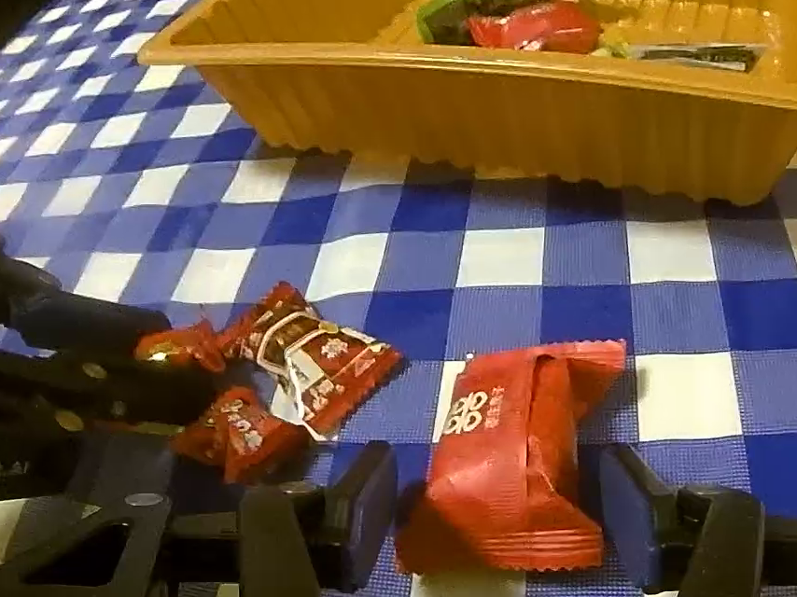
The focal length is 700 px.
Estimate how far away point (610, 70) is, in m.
0.184
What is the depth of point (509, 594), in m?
0.152
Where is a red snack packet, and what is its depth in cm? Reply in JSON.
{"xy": [501, 477], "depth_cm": 13.7}
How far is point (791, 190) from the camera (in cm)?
23.5
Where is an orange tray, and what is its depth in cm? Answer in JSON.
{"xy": [300, 51], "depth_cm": 22.0}
